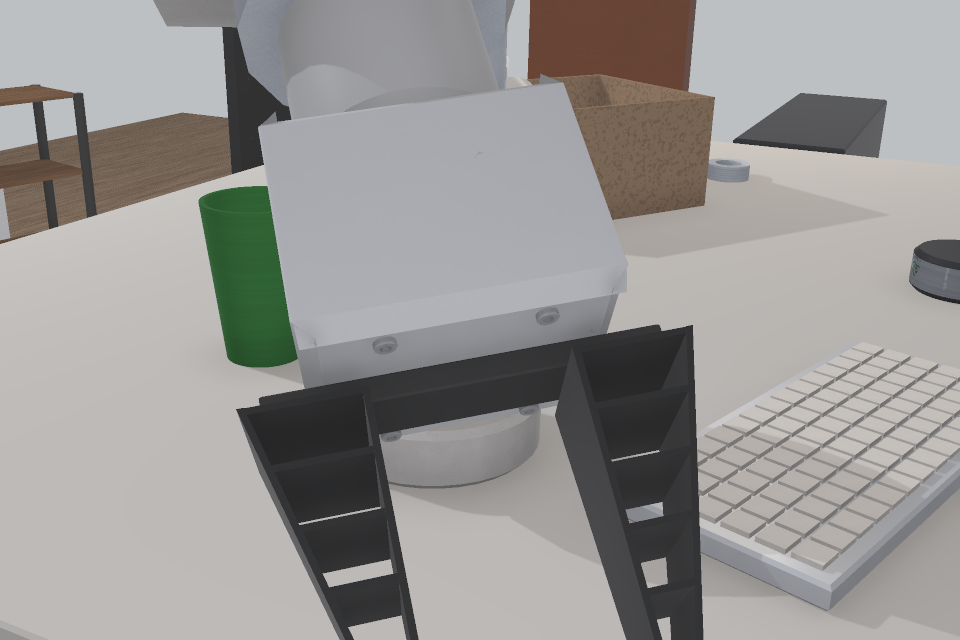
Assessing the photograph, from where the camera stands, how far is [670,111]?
1101mm

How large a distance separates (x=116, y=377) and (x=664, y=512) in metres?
0.55

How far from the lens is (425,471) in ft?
1.85

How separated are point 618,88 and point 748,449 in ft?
2.47

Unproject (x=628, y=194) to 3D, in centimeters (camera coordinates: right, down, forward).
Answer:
(15.7, -13.3, 110.6)

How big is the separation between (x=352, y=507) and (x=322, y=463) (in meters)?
0.03

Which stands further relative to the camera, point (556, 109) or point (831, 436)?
point (831, 436)

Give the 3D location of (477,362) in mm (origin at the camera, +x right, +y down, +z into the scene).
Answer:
(-1, 9, 225)

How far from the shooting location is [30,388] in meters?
0.68

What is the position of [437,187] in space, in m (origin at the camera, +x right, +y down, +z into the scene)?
(-0.009, -0.028, 0.222)

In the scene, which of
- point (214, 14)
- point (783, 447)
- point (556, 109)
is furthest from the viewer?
point (783, 447)

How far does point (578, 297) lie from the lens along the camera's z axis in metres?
0.21

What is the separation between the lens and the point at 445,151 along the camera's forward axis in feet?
0.74

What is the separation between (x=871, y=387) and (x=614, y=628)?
0.30m

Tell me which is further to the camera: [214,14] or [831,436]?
[831,436]

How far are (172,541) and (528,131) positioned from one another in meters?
0.36

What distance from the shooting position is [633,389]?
9.51 inches

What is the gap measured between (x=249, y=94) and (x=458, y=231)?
2531 millimetres

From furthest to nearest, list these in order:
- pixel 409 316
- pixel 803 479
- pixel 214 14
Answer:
pixel 803 479, pixel 214 14, pixel 409 316

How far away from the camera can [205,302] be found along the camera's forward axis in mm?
844

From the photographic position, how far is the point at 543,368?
225 mm

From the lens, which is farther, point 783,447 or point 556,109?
point 783,447

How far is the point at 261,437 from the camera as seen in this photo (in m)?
0.22
